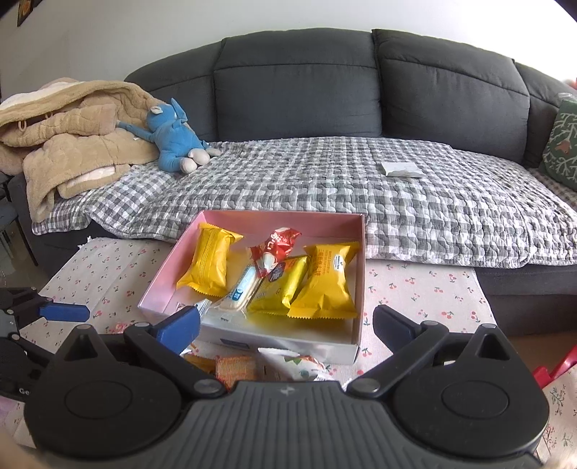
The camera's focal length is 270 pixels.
(1) Is point [154, 116] or point [164, 46] the nearer one? Answer in a sentence.
Solution: It looks like point [154, 116] is nearer.
(2) Of the two, point [94, 55] and point [445, 285], which one is farther back? Tell me briefly.
Solution: Probably point [94, 55].
(3) Say the depth of point [399, 263]. Tell me briefly.
Solution: Close to 14.9 inches.
(4) How far is point [94, 55] to point [399, 263]? Tell me briefly.
Solution: About 71.7 inches, straight-line.
